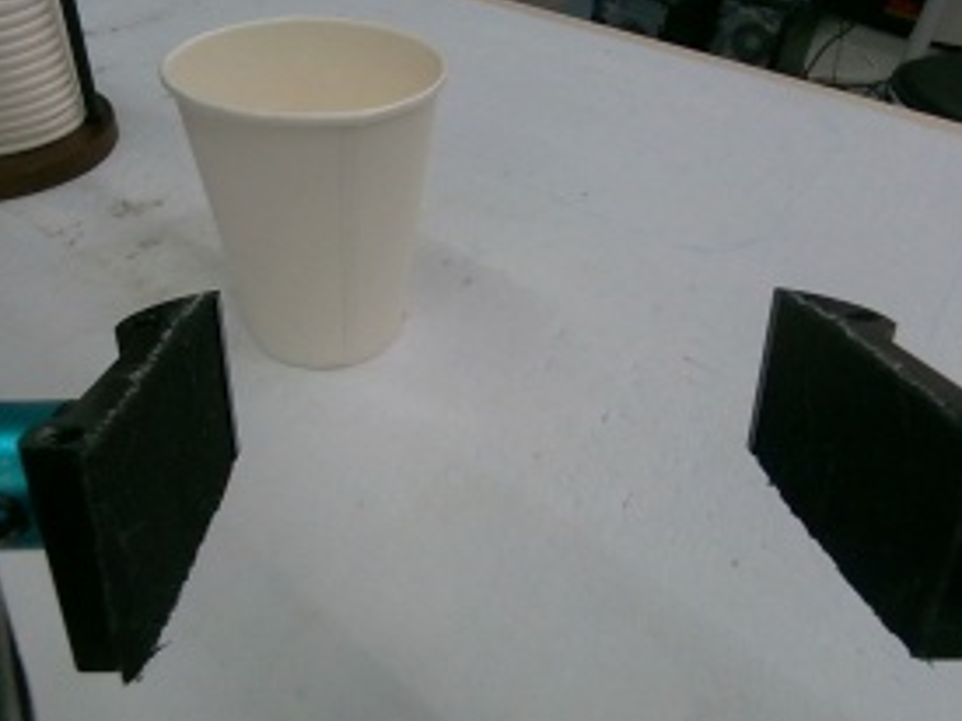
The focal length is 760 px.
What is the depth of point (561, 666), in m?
0.178
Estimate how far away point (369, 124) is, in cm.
19.0
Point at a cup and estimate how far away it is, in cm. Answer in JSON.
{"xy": [309, 187], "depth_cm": 20.0}
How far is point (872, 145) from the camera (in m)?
0.386
